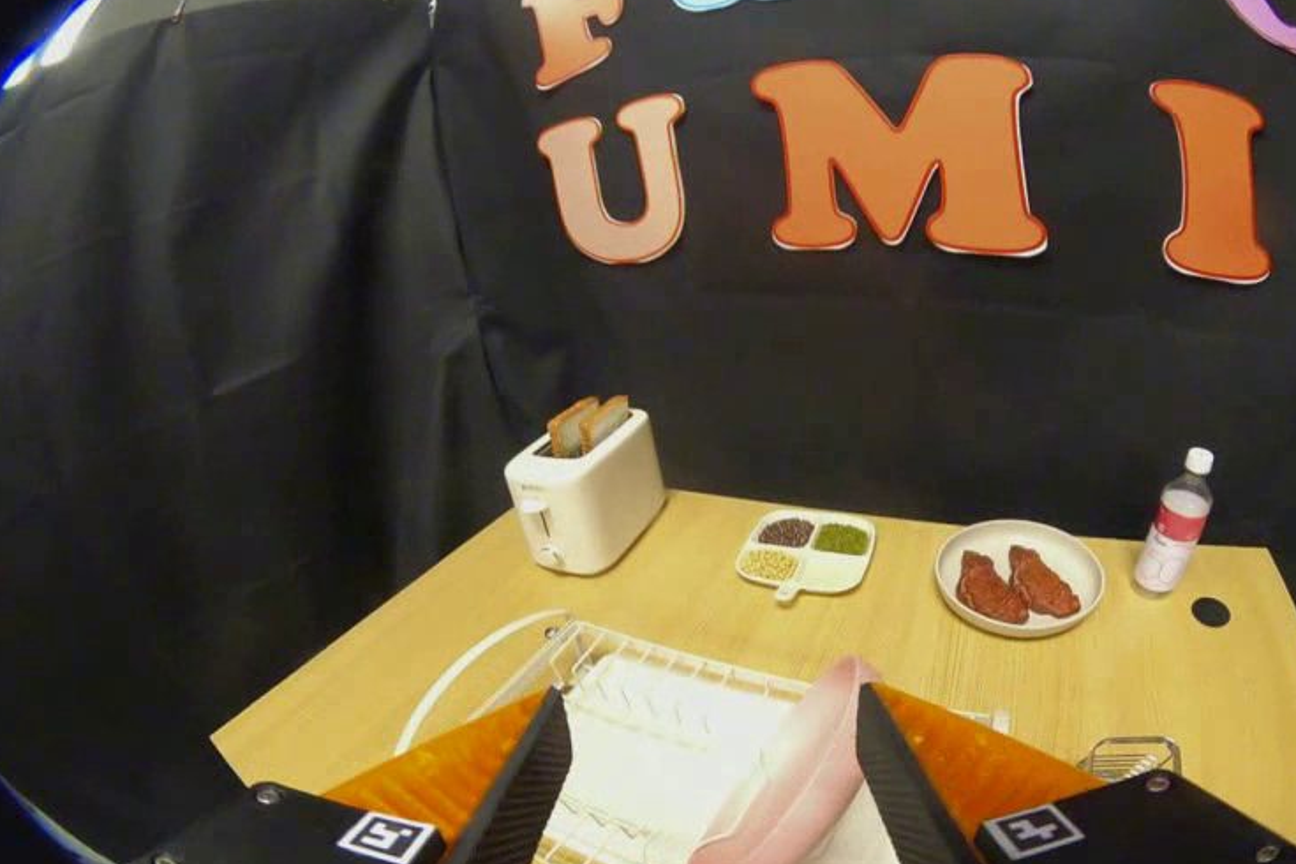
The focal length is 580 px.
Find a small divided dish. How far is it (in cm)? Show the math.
Location: (799, 563)
Edges: (740, 550), (868, 564)
Span in pixels = sqrt((868 - 740)^2 + (564 - 550)^2) = 129 px
Real span: about 15.9 cm
Depth = focal length * real span / span in pixels = 580 * 15.9 / 129 = 71.5 cm
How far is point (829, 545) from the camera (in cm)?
69.8
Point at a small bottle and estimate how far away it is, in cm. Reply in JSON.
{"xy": [1182, 510], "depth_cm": 45.0}
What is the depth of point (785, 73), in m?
0.60
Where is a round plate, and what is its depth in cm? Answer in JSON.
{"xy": [986, 536], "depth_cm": 65.6}
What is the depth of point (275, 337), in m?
0.78
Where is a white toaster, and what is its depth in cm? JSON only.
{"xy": [588, 501], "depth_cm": 66.7}
